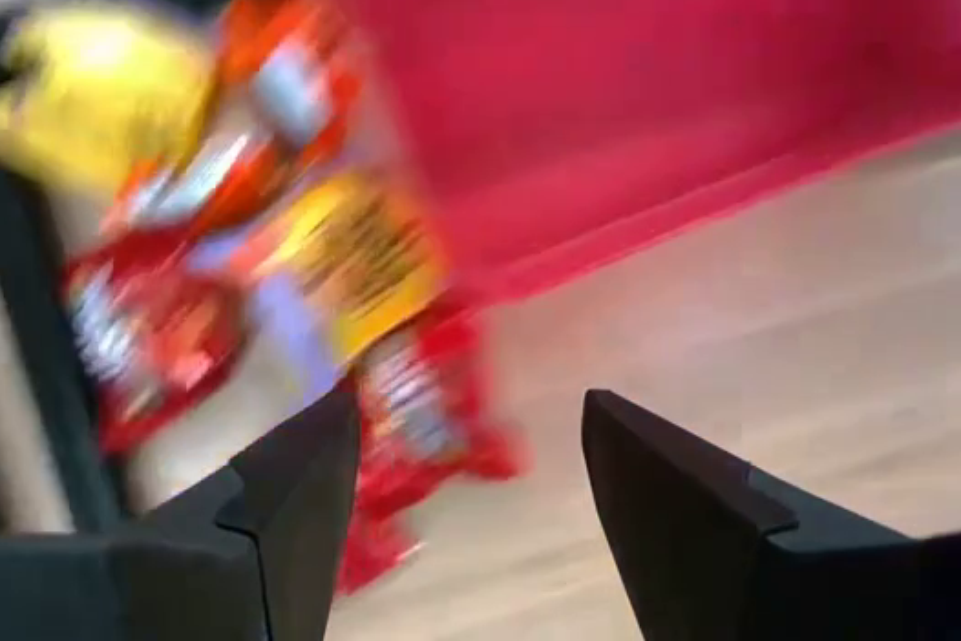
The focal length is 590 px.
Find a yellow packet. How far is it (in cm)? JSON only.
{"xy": [101, 110], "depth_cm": 20.4}
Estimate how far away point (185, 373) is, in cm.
21.8
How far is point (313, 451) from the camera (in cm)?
7.7
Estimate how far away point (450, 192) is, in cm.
22.3
